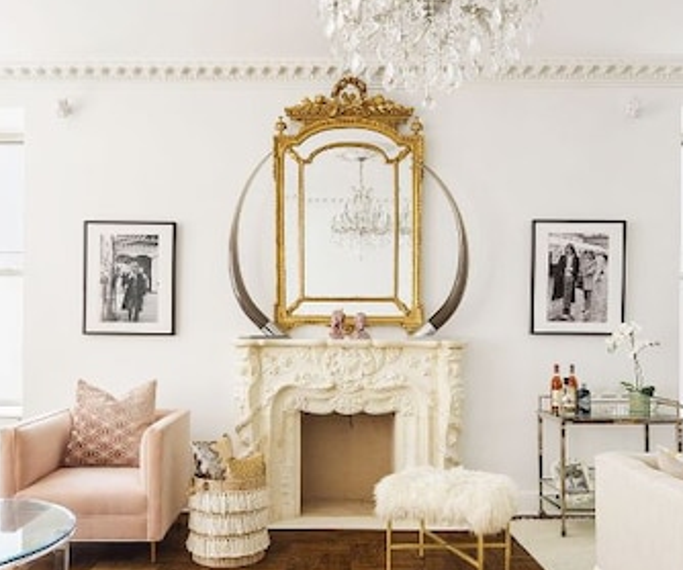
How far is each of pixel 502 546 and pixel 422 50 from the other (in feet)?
8.82

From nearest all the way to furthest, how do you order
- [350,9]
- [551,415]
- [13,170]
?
[350,9]
[551,415]
[13,170]

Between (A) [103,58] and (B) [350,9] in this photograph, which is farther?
(A) [103,58]

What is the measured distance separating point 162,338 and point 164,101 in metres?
1.65

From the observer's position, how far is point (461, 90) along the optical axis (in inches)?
216

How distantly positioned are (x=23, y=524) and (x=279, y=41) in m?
3.26

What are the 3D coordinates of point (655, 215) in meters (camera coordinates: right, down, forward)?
(2.19, -0.49, 5.50)

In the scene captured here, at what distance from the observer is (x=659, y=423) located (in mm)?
5220

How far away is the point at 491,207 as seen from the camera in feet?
17.9

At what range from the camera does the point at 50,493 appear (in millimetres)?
4261

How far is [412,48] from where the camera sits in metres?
2.80

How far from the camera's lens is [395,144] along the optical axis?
17.8 feet

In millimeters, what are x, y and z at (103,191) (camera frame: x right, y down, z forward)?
(-1659, -656, 5501)

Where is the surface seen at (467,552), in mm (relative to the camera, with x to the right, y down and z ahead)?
(738, 1571, 4629)

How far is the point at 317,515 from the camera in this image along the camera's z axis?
17.4 ft

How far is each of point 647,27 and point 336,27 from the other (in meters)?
2.87

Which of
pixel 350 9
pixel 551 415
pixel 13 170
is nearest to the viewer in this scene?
pixel 350 9

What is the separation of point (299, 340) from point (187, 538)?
1.43 meters

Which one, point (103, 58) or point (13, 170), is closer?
point (103, 58)

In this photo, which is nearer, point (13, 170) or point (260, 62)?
point (260, 62)

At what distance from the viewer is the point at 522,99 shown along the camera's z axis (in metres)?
5.49

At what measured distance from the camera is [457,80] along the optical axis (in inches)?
114

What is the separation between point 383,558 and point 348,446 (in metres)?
1.25
